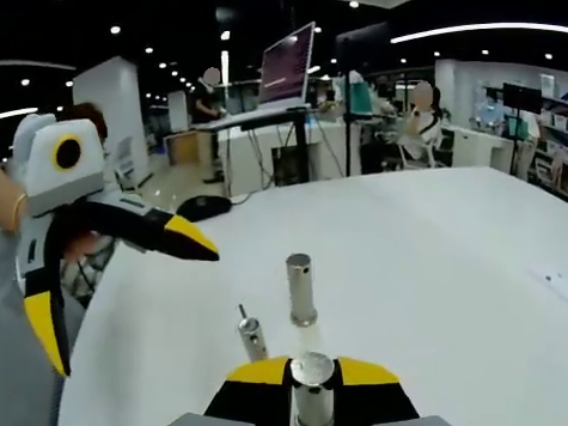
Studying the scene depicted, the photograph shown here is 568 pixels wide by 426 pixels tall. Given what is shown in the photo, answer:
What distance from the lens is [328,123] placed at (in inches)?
81.13

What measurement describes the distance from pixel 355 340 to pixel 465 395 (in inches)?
4.15

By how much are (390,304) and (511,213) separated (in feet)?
1.365

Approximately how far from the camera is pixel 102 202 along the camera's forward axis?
169 mm

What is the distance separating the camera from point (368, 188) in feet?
1.718

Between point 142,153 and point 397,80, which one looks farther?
point 397,80

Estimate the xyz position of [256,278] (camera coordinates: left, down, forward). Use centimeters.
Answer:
(3.2, 7.3, 27.8)

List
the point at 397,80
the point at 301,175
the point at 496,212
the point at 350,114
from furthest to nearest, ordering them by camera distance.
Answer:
the point at 397,80 → the point at 350,114 → the point at 301,175 → the point at 496,212

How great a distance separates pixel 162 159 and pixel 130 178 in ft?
5.796

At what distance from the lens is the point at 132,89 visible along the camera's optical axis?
3.446 meters

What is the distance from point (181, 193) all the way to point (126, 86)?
2.263 m

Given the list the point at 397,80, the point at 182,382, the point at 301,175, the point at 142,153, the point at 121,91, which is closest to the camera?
the point at 182,382

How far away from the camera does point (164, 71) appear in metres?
4.345

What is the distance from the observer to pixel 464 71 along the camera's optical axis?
12.242ft

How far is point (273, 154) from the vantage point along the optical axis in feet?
6.584

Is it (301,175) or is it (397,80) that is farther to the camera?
(397,80)

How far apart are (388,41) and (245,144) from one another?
131.8 cm

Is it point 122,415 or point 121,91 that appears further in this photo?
point 121,91

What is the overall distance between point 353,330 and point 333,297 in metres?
0.047

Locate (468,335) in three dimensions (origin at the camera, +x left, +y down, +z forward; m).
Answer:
(-0.162, 0.104, 0.160)

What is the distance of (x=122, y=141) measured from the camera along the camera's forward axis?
294.8cm

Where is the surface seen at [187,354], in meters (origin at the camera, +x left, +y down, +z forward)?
(0.087, 0.119, 0.184)

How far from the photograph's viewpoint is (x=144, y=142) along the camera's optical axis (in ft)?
13.258
